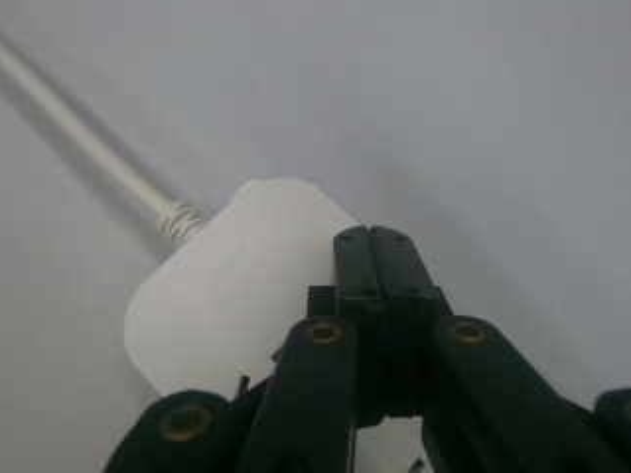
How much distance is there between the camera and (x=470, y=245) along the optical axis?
15.3 cm

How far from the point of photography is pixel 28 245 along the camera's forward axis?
0.487 ft

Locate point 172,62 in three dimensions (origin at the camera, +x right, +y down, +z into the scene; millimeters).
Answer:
(-59, -72, 176)

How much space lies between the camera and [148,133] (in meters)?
0.165

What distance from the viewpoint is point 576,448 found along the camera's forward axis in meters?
0.048

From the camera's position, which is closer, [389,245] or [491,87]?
[389,245]

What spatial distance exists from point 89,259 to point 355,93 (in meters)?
0.117

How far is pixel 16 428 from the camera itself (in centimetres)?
13.0

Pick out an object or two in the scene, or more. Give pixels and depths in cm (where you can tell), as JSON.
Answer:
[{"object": "strip", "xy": [229, 286], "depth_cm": 11.4}, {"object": "cord", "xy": [60, 117]}]

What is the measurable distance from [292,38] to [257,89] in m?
0.030

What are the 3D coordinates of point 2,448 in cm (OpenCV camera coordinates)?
(-9.3, 6.3, 12.8)

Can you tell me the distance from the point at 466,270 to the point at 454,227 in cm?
1.6

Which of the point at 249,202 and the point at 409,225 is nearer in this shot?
the point at 249,202

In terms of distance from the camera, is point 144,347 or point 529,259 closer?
point 144,347

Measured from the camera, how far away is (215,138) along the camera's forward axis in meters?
0.164

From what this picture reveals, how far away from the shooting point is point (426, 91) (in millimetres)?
174

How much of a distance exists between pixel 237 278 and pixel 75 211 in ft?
0.256

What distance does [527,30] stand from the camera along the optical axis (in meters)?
0.186
